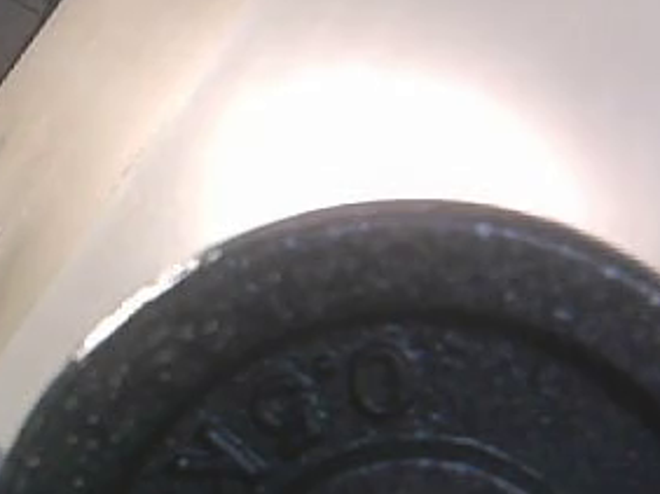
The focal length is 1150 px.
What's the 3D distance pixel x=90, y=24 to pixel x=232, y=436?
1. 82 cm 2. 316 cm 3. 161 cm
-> 3
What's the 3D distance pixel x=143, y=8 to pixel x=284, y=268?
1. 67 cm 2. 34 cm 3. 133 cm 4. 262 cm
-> 3
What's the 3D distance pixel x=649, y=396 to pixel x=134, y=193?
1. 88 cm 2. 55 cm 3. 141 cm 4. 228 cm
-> 1
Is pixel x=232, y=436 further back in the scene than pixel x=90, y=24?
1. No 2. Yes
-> 1
